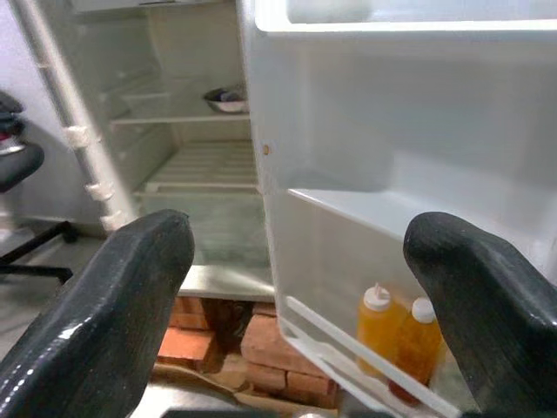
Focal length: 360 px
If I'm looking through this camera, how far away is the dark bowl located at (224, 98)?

~72.1 centimetres

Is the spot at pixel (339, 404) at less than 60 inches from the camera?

yes

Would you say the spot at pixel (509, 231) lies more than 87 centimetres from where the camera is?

no

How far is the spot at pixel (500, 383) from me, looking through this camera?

~6.7 centimetres

